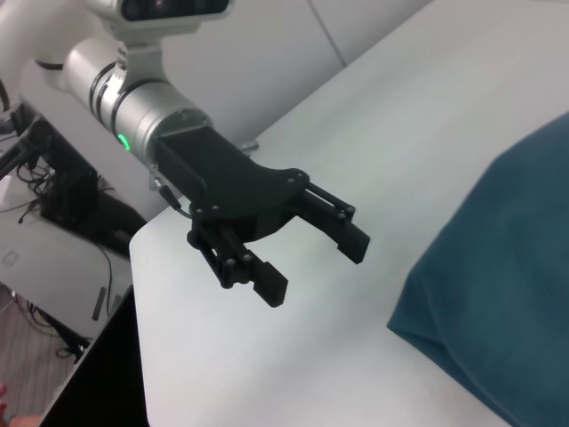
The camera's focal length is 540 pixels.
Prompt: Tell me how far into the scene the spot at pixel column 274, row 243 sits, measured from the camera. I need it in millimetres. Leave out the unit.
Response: 577

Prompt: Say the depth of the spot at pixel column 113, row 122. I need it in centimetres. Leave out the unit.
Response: 38.3

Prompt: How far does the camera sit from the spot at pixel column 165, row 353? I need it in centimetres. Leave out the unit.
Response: 54.6

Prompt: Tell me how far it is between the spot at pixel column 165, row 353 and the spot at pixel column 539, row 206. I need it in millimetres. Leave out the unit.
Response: 378

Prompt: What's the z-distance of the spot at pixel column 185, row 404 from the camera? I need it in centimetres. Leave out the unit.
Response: 47.3

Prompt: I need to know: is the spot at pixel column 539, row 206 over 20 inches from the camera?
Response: No.

